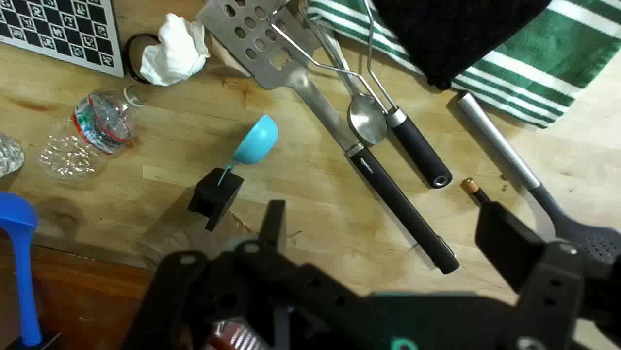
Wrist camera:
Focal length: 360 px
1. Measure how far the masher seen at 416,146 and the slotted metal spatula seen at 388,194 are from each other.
0.075 m
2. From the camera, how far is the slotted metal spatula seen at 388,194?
0.479 m
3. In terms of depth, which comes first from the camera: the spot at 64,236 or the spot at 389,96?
The spot at 389,96
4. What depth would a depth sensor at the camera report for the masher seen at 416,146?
0.449 m
